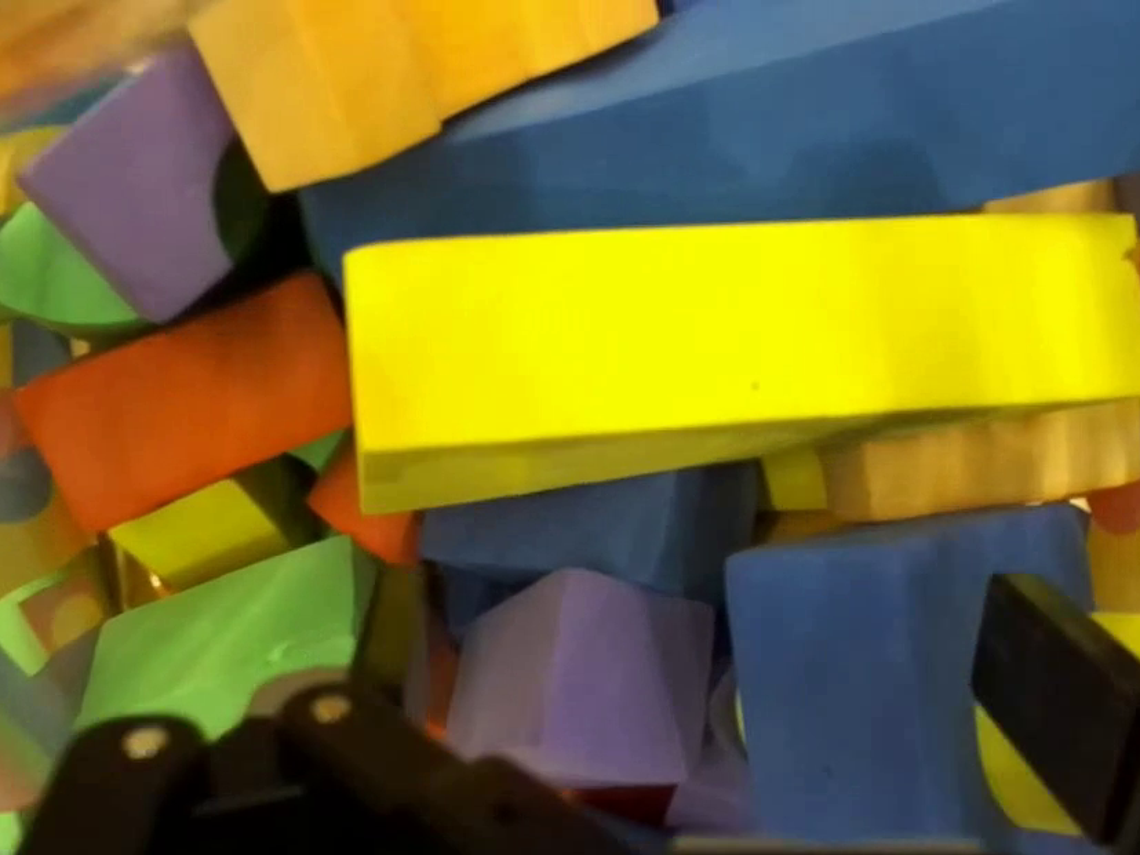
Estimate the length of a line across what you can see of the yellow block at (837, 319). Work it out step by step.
True size: about 15.0 cm
Opposite edges: (353, 382), (1137, 280)
Apparent size = sqrt((1137 - 353)^2 + (382 - 280)^2) = 791 px
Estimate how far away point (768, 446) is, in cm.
20.1
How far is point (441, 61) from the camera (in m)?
0.199
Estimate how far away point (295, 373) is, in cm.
24.2
